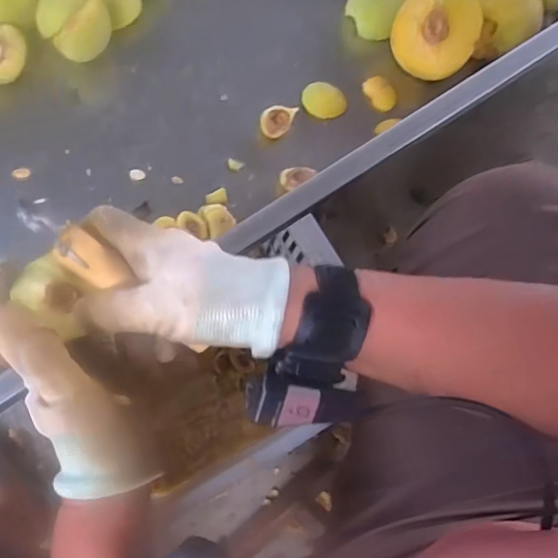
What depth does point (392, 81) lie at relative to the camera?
21.82 inches

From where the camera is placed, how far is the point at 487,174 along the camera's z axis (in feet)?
1.46

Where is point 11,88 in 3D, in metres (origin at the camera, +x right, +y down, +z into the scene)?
(-0.272, -0.190, 0.461)

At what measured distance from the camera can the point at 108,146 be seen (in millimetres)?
461

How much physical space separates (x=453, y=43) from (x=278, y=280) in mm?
389

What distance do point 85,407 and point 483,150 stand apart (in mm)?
769

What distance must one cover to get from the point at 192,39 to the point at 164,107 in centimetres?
9.3

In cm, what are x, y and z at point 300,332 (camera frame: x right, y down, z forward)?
(0.9, 3.0, 25.5)

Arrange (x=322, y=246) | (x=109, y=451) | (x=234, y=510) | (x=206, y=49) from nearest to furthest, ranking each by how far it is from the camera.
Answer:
(x=109, y=451) → (x=206, y=49) → (x=322, y=246) → (x=234, y=510)

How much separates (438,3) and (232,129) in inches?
8.90

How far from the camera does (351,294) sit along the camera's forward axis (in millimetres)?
258

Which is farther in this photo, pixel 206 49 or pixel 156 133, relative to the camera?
pixel 206 49

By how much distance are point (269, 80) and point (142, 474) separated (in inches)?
16.76

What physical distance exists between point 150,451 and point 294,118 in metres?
0.42

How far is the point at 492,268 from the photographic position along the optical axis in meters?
0.49

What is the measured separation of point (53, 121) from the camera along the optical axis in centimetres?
46.0

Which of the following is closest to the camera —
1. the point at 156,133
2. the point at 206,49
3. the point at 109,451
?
the point at 109,451

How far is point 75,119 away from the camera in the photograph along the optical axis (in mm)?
467

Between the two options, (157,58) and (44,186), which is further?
(157,58)

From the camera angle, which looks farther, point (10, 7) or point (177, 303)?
point (10, 7)

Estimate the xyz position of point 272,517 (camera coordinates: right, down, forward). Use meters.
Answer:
(-0.012, 0.395, 0.741)

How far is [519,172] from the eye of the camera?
421 millimetres

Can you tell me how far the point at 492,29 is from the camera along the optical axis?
0.56 meters
